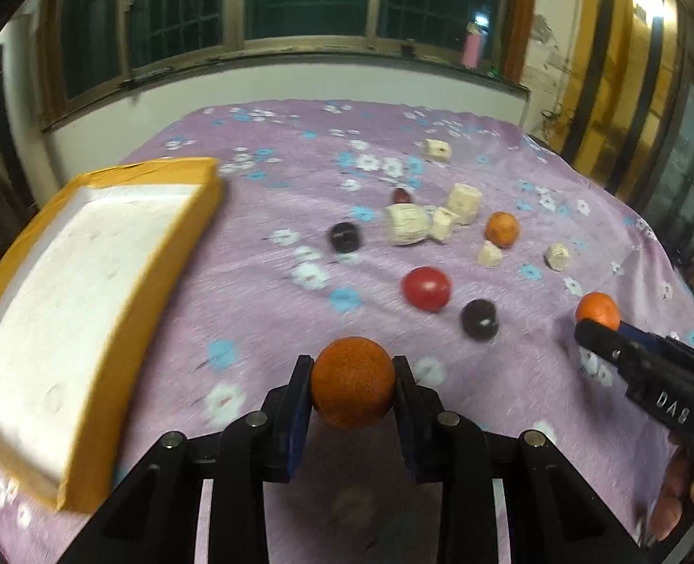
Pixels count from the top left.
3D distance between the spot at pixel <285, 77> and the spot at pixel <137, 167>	104 cm.
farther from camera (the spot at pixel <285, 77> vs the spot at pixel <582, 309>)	The spot at pixel <285, 77>.
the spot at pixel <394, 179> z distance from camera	30 cm.
